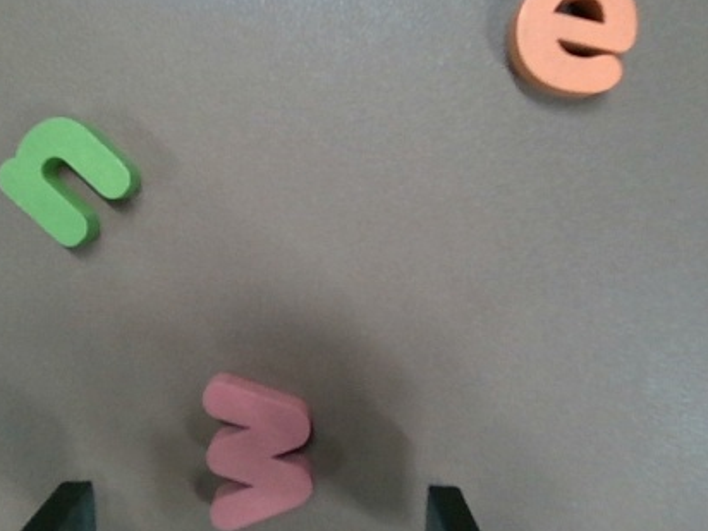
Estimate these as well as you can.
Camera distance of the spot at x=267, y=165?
15.1 centimetres

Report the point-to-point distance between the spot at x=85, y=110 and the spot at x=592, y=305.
12.5 centimetres

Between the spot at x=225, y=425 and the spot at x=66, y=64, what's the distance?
9.1 centimetres

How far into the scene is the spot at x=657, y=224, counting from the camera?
15.8 centimetres

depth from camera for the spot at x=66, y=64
14.6 centimetres

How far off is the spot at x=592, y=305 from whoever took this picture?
15.9 centimetres

